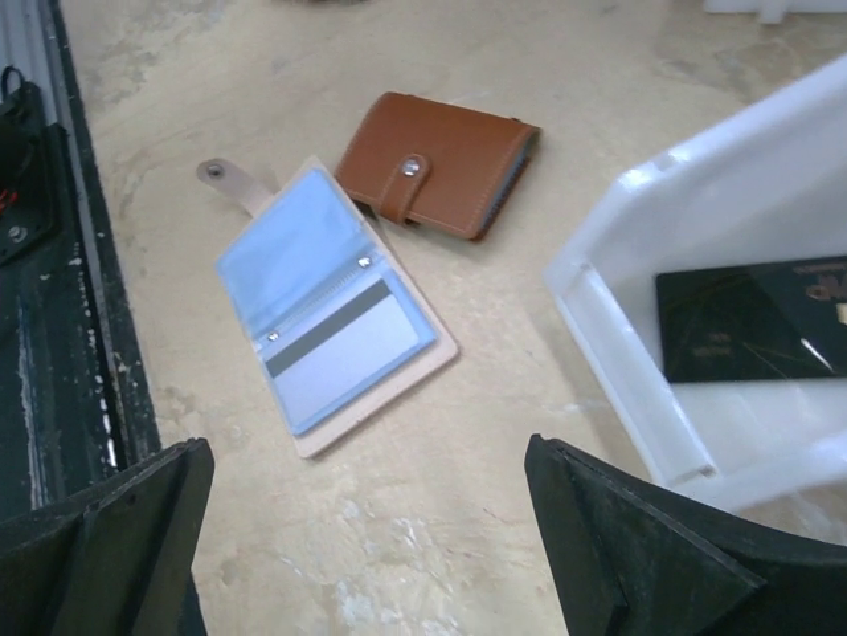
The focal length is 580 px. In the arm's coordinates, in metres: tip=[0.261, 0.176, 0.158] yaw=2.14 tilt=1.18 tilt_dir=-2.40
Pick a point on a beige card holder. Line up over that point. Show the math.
Beige card holder: at (220, 172)
Spot straight below the gripper: (491, 473)
Offset right in the image ≈ -0.162 m
Offset up in the image ≈ 0.198 m
Image right, in the arm's axes = (cos(yaw), sin(yaw)) = (cos(2.14), sin(2.14)) = (-0.539, 0.842)
Image up, in the arm's axes = (-sin(yaw), cos(yaw)) = (-0.842, -0.539)
Move = offset right * image right + offset up * image up = -0.162 * (-0.539, 0.842) + 0.198 * (-0.842, -0.539) = (-0.079, -0.243) m
Goal = tip + move = (0.261, 0.176) + (-0.079, -0.243) = (0.182, -0.067) m
Length of the move = sqrt((-0.079)^2 + (-0.243)^2) = 0.256 m
Lined up to begin with (within 0.02 m)? 0.256 >= 0.02, so no
